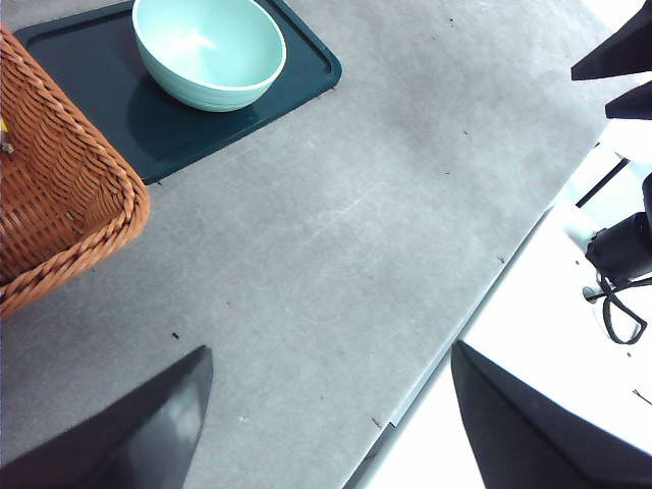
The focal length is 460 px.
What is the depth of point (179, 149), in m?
0.380
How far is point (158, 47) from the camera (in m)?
0.399
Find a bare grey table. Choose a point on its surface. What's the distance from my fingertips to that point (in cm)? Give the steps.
Where the fingertips would meet: pixel (337, 356), depth ≈ 12.3 cm
Bare grey table: pixel (336, 234), depth ≈ 40.6 cm
Forward = object depth − fingertip depth = 40.6 − 12.3 = 28.3 cm
Right of the fingertips ≈ 0.1 cm
Down from the fingertips ≈ -3.9 cm
Distance = √(forward² + right² + down²) = √(28.3² + 0.1² + (-3.9)²) = 28.6 cm
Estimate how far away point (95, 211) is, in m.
0.305
